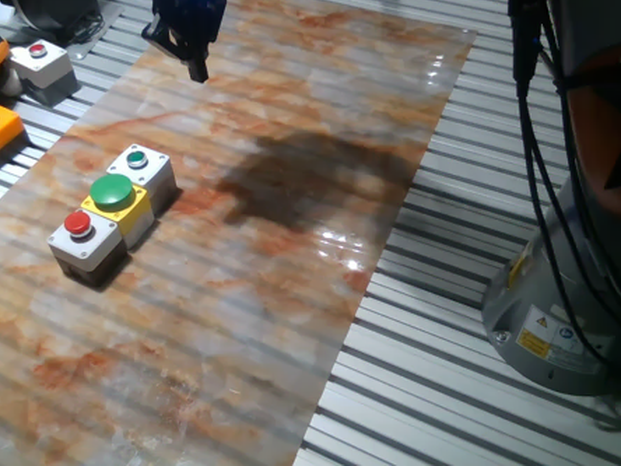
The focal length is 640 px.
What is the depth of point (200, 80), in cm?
83.6
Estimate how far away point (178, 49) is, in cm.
78.4
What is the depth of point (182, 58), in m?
0.794
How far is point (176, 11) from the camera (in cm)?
76.3
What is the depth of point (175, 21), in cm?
76.7
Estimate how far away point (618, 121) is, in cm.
48.8
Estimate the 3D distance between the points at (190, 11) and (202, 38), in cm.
4.6
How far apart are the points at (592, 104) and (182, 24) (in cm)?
47.9
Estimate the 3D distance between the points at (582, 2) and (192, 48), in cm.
47.0
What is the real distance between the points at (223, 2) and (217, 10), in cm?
1.3
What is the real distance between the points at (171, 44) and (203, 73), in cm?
7.9
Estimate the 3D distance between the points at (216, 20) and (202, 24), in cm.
3.0
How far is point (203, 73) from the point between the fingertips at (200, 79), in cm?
1.0
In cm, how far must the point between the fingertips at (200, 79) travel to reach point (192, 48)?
5.5
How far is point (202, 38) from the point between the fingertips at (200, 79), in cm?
5.9
